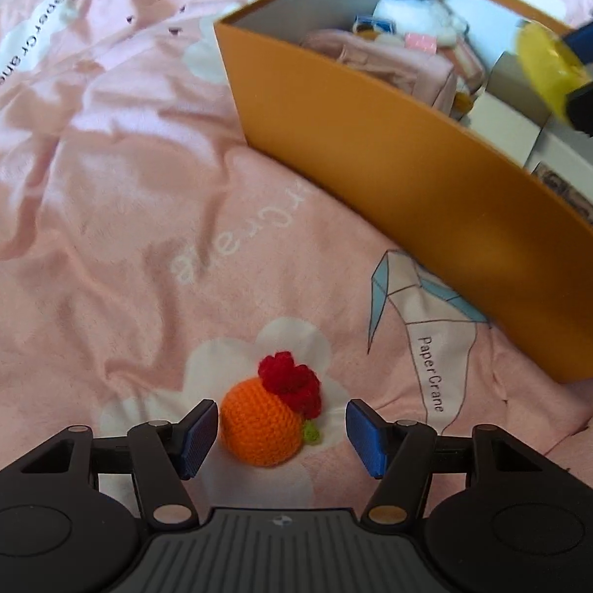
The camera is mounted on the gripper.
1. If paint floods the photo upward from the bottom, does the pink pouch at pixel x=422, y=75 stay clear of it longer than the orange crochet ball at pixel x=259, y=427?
yes
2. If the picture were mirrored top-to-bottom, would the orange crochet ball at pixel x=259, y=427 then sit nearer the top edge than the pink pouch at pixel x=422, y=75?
yes
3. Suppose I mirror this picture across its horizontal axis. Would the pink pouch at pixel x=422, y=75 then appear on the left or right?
right
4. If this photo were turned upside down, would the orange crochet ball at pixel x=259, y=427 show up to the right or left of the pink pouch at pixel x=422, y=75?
right
